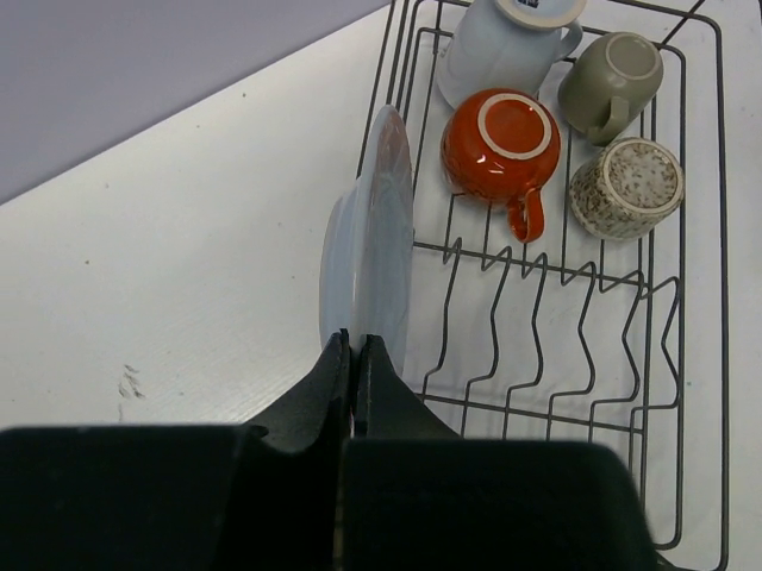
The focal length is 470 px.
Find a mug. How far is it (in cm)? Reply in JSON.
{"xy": [612, 82], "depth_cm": 33.4}
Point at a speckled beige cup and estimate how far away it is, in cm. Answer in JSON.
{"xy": [628, 189], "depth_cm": 32.6}
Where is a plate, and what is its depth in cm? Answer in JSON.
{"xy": [366, 262], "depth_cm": 14.6}
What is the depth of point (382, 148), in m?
0.168
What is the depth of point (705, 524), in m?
0.338
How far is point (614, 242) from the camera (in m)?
0.383
